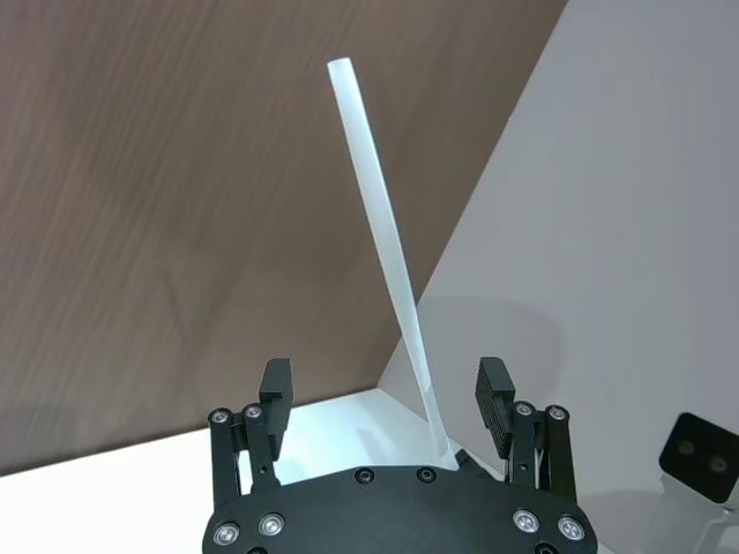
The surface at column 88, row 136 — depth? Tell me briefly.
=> The depth is 25.8 cm.
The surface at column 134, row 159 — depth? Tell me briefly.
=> The depth is 28.5 cm.
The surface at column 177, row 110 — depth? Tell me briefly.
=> The depth is 29.5 cm.
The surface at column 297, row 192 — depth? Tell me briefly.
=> The depth is 41.1 cm.
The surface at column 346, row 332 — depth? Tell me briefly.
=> The depth is 60.7 cm.
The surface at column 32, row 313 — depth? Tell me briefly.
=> The depth is 27.6 cm.
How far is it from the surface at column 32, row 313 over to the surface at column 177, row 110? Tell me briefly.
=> The distance is about 15.5 cm.
